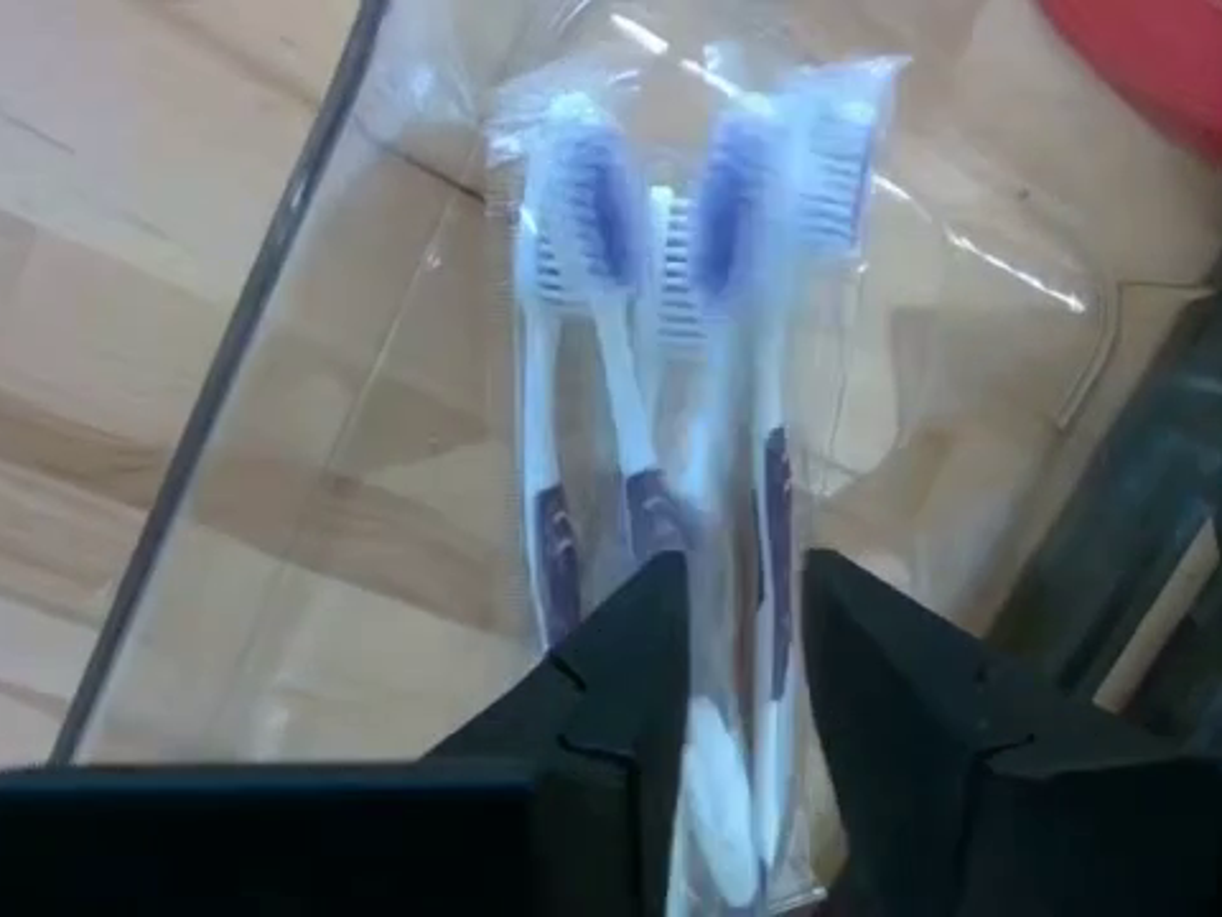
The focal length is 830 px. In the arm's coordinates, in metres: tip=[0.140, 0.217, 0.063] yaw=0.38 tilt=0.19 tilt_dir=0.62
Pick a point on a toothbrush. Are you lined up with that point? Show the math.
Toothbrush: pixel (594, 202)
Where the gripper would land: (691, 470)
Gap right in the picture ≈ -0.017 m
Gap up in the picture ≈ 0.048 m
Picture right, in the arm's axes = (cos(yaw), sin(yaw)) = (cos(0.38), sin(0.38)) = (0.929, 0.371)
Picture up, in the arm's axes = (-sin(yaw), cos(yaw)) = (-0.371, 0.929)
Move = gap right × picture right + gap up × picture up = -0.017 × (0.929, 0.371) + 0.048 × (-0.371, 0.929) = (-0.034, 0.038) m
Goal = tip + move = (0.140, 0.217) + (-0.034, 0.038) = (0.106, 0.255) m
Distance to move = √((-0.034)² + 0.038²) = 0.051 m
Lined up (within 0.02 m)? 0.051 ≥ 0.02, so no
